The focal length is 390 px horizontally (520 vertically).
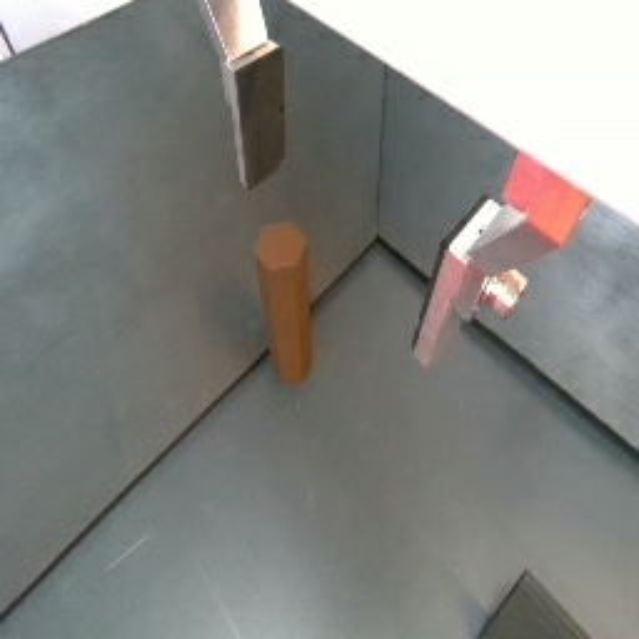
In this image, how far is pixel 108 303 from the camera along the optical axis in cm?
26.2

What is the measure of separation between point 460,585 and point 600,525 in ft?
0.332

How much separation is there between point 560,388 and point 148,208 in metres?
0.326

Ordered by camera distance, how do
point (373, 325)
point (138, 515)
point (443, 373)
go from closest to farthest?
point (138, 515), point (443, 373), point (373, 325)

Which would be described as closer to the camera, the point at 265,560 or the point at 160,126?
the point at 265,560

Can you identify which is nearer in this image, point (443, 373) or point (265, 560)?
point (265, 560)

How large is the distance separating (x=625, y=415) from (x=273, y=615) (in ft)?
0.849

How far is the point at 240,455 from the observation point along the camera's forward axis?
0.940 ft

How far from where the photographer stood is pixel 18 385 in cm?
23.8

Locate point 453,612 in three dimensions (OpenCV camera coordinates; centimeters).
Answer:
(8.6, 13.3, 23.6)

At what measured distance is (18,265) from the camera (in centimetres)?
23.7

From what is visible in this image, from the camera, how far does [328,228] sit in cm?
34.4

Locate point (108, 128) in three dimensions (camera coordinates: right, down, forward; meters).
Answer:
(-0.136, -0.097, 0.259)

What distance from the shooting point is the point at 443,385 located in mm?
308

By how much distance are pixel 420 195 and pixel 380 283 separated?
0.226 ft

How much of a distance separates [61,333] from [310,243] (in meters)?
0.191

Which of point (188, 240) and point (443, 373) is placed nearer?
point (188, 240)

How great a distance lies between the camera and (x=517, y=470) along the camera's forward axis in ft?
0.902

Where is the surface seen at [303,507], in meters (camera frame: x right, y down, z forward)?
(-0.006, 0.096, 0.268)

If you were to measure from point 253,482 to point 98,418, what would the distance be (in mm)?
109

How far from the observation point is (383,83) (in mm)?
372

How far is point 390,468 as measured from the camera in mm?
279

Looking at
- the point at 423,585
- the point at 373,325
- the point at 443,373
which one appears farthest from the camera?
the point at 373,325
